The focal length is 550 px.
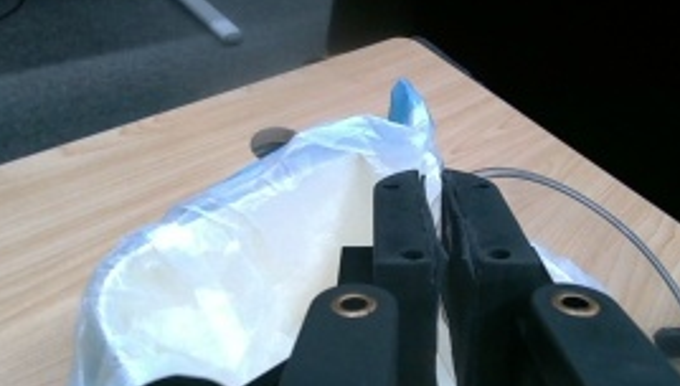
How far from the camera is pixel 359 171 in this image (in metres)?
0.262

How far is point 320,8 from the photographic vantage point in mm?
2037

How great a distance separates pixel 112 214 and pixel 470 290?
0.360 metres

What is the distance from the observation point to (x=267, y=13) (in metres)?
1.930

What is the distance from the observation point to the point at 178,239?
0.692 ft

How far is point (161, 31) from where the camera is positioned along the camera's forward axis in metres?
1.732

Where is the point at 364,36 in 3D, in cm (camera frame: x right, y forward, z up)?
(5.9, 131.2, 37.3)

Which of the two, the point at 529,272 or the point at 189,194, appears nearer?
the point at 529,272

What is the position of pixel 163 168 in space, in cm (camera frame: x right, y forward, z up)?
(-13.5, 43.3, 1.9)

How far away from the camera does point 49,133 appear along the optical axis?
134.5 cm

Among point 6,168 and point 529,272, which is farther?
point 6,168

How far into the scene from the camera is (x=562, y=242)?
44.8 cm

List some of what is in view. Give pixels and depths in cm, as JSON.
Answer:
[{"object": "white tub", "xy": [219, 265], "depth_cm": 22.6}]

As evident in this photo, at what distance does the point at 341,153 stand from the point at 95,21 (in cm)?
170.4

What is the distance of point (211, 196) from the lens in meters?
0.224

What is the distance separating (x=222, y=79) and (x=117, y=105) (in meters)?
0.298

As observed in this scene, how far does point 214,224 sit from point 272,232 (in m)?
0.031

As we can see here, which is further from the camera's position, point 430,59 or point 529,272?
point 430,59
